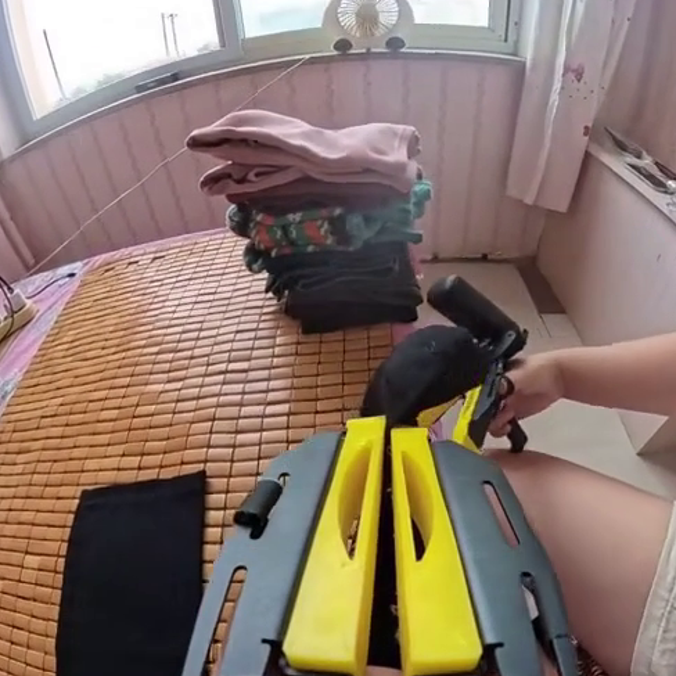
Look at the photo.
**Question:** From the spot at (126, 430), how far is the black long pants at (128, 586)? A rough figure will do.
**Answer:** ~25 cm

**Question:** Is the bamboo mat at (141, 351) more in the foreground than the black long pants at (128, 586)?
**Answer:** no

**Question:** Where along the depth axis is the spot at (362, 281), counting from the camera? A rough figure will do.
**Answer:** ~60 cm

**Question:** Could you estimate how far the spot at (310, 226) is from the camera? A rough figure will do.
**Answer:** ~56 cm

